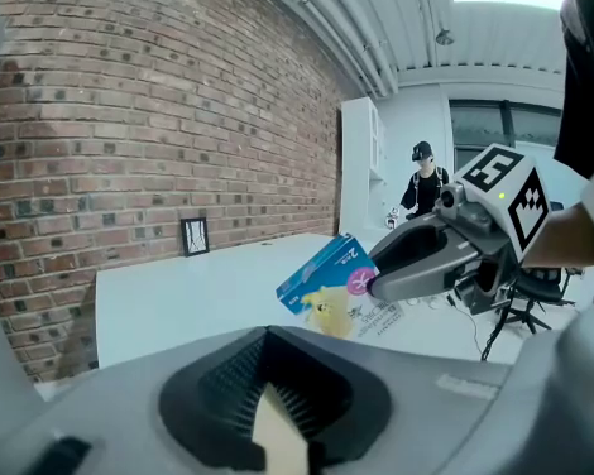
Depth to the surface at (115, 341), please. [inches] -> 8.3 in.
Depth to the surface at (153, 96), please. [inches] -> 18.8 in.
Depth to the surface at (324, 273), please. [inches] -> 6.6 in.
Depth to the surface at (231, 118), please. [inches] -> 30.6 in.
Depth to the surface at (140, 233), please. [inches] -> 21.3 in.
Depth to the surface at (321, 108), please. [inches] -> 56.7 in.
